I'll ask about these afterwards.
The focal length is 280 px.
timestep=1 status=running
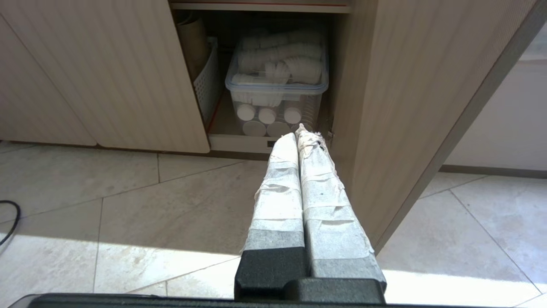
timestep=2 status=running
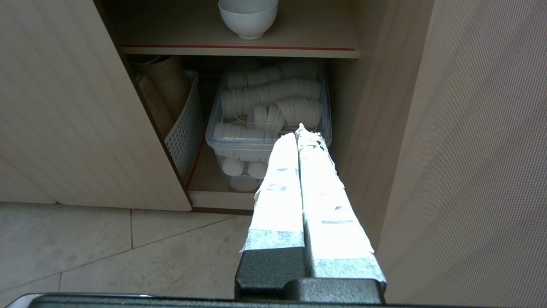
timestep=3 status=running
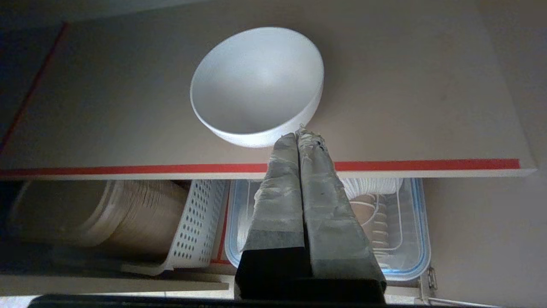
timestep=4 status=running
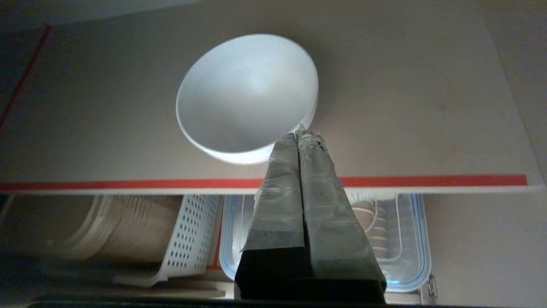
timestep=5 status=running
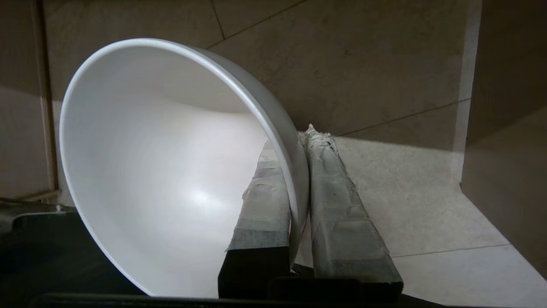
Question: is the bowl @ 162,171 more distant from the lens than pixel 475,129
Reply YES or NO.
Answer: NO

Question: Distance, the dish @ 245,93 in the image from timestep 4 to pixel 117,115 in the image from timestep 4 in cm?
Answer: about 16.4 cm

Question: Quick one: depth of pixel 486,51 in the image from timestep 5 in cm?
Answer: about 48.9 cm

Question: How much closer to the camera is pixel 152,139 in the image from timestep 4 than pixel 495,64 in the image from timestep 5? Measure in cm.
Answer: 15.1 cm

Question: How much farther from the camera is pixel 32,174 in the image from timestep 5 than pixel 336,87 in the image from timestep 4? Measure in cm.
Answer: 72.8 cm

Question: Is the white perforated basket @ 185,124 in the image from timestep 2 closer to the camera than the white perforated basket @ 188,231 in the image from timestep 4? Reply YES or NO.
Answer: NO

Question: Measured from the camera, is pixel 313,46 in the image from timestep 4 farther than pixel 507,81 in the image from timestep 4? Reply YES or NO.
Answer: YES

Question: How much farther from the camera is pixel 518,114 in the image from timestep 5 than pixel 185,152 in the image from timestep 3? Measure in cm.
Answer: 7.6 cm

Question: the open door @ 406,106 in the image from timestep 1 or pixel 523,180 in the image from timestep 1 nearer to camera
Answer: the open door @ 406,106 in the image from timestep 1

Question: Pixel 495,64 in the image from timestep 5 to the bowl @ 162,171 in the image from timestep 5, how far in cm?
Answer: about 54.7 cm

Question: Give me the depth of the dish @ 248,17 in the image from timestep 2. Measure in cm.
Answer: about 50.7 cm

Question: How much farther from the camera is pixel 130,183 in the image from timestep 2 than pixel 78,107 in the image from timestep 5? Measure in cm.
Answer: 59.9 cm

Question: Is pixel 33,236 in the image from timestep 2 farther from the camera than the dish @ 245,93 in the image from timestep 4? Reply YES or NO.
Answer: YES

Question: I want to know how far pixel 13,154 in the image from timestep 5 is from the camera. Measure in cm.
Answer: about 94.5 cm

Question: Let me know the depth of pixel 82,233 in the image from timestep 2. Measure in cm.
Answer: about 83.4 cm

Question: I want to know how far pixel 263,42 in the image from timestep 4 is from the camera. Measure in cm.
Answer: about 26.0 cm

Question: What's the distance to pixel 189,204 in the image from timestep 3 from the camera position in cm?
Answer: about 53.7 cm

